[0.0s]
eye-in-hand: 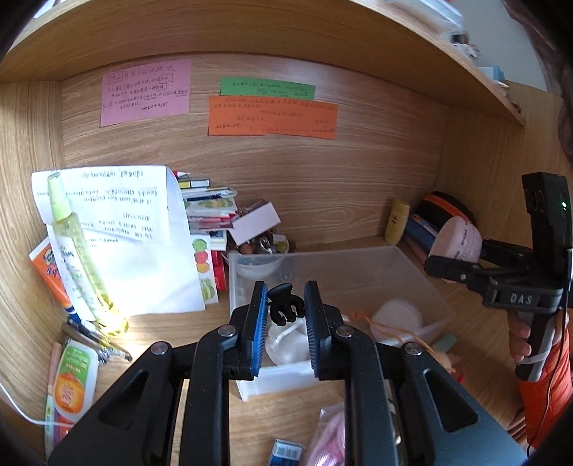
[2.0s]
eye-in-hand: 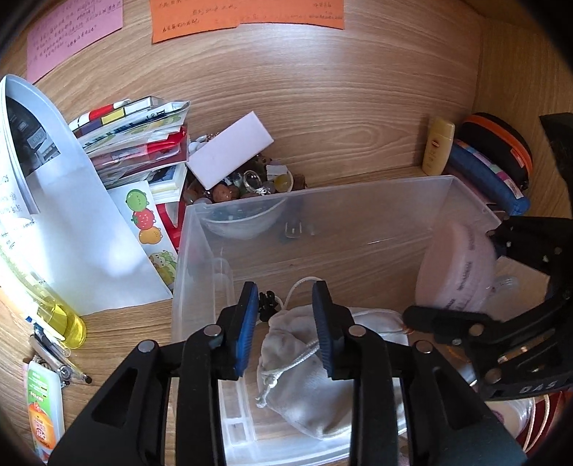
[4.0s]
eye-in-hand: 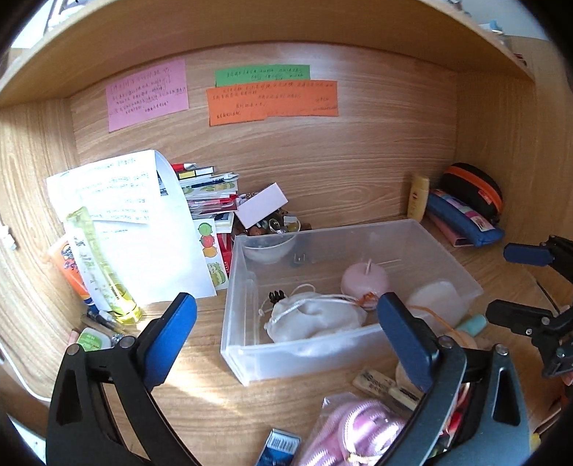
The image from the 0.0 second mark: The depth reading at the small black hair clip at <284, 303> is 11.9 cm.
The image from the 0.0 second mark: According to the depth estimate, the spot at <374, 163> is 41.1 cm from the camera.
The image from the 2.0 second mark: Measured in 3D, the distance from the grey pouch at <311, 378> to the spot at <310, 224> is 12.9 cm.
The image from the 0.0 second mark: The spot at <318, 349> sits 7.3 cm from the camera.
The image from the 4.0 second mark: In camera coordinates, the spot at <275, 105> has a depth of 31.0 cm.
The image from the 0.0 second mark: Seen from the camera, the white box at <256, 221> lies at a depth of 31.5 cm.
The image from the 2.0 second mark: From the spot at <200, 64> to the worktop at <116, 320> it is 26.9 cm.
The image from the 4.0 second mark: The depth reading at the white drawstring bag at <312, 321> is 19.1 cm.
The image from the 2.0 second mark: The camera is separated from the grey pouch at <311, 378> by 8.7 cm.
